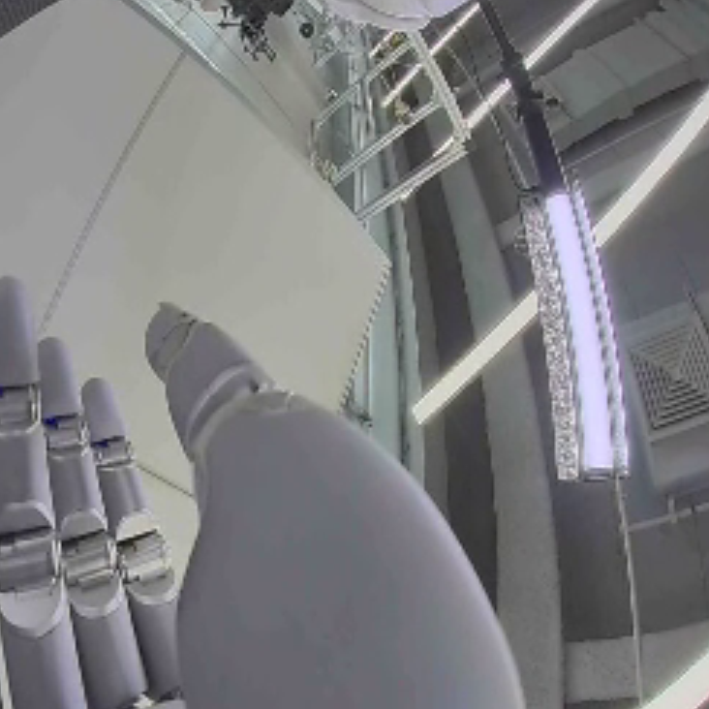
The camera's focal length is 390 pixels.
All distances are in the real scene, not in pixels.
Measured point to point, point (414, 280) and point (201, 216) are 7.3 feet apart.
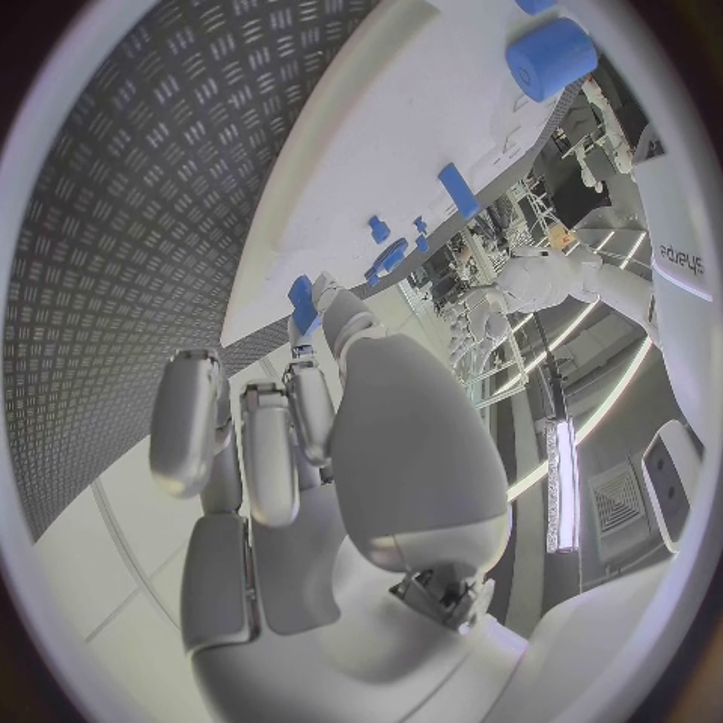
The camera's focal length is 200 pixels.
Measured point to point, point (312, 204) and point (530, 398) are 12.6 feet apart.
